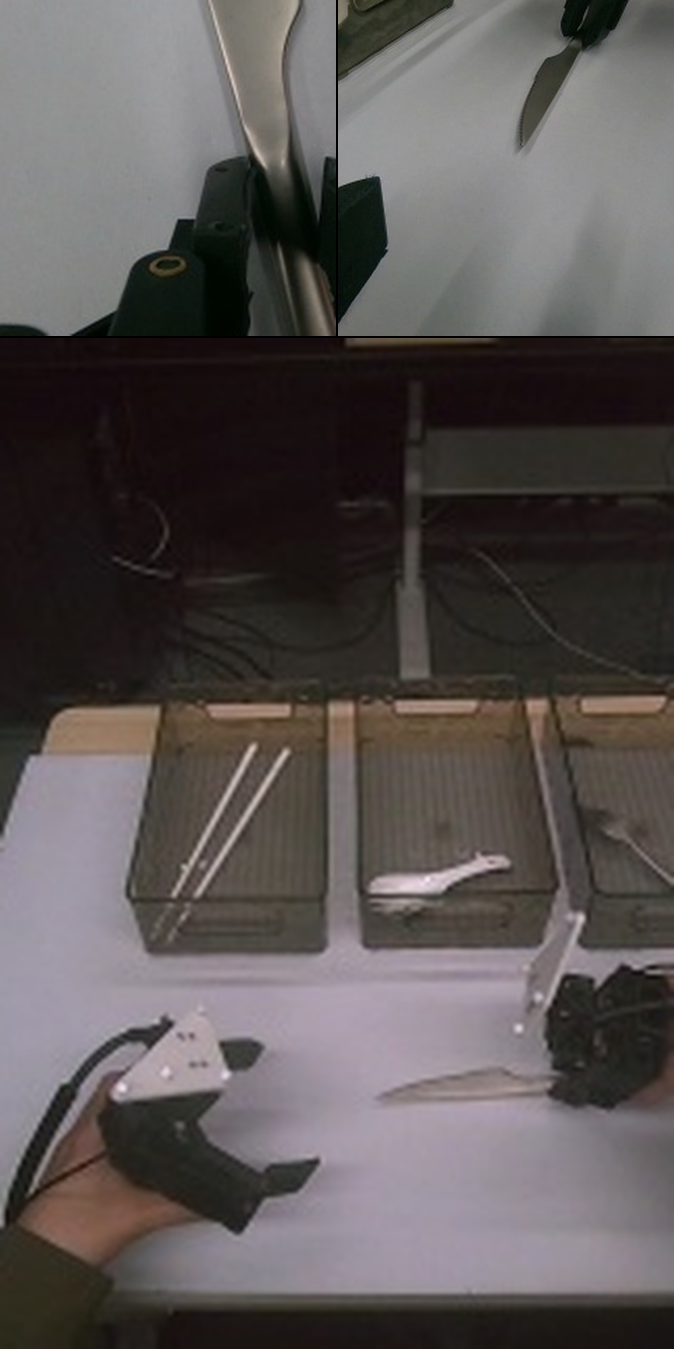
Which is closer to where the photo was taken from, the handle at (x=316, y=326) or point (x=72, y=188)? handle at (x=316, y=326)
How far is point (x=105, y=96) from me, looking through this camera (mm)? Just the number. 110
Does point (x=280, y=132) fall at a range of less than 53 mm from the camera? Write 1 for yes and 0 for no. 0
If I'm looking through this camera, how far away is point (x=180, y=73) (mm)? Just the number. 108
How far would I have to move to get from point (x=180, y=73) to the handle at (x=316, y=326) in a straight line (mm)? Just the number. 64
What depth does the camera see point (x=140, y=49) at (mm)? Just the number. 109
